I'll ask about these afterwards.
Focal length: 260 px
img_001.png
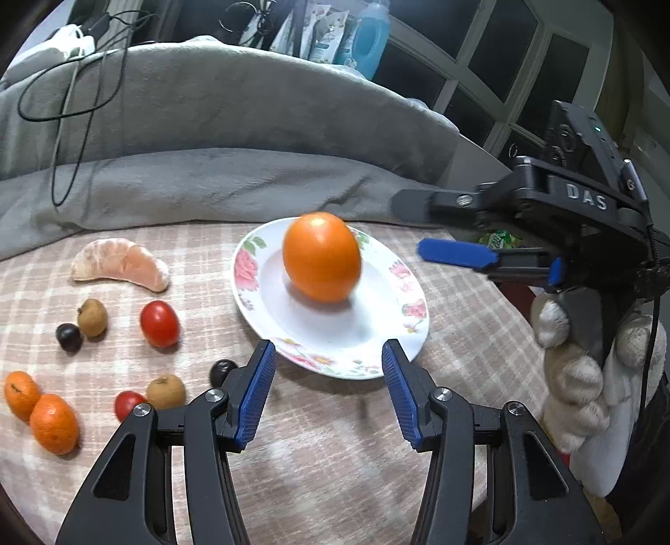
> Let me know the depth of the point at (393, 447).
Roughly 0.16 metres from the viewpoint.
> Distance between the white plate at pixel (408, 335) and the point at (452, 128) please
approx 0.39 metres
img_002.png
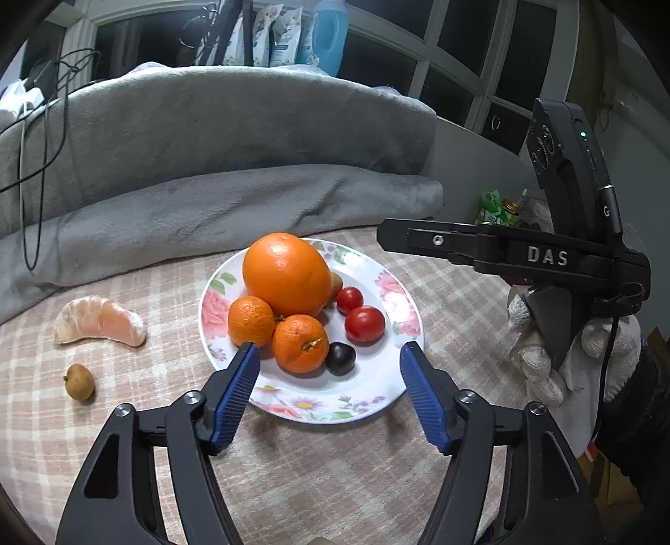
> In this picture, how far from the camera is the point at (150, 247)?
It's roughly 0.21 metres from the lens.
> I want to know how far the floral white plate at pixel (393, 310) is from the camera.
Roughly 0.23 metres from the viewpoint.
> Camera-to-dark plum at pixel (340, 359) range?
Roughly 0.18 metres.
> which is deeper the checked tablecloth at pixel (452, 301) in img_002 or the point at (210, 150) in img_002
The checked tablecloth at pixel (452, 301) in img_002 is the more distant one.
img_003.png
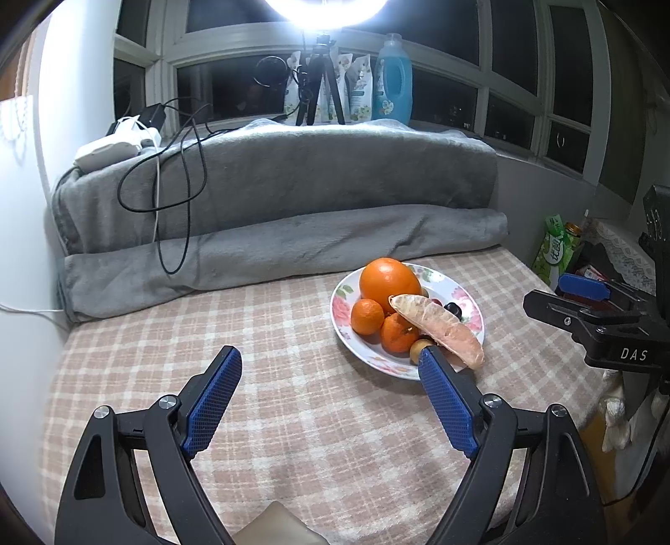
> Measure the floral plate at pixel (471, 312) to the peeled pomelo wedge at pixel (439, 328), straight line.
Straight line: 0.08 metres.
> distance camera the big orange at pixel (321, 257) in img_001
Around 0.19 metres.
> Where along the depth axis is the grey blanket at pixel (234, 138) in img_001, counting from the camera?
Looks like 0.26 metres.
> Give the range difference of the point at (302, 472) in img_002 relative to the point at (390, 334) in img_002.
Roughly -0.08 metres.
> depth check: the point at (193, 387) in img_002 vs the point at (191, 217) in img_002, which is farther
The point at (191, 217) in img_002 is farther.
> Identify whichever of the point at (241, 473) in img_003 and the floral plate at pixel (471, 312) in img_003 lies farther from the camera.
The floral plate at pixel (471, 312) in img_003 sits farther back.
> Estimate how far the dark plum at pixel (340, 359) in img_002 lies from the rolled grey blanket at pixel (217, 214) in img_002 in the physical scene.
Looks like 0.20 metres.
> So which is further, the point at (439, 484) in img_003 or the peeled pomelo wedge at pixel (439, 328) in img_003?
The peeled pomelo wedge at pixel (439, 328) in img_003 sits farther back.
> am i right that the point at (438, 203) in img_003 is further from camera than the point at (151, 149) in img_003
yep
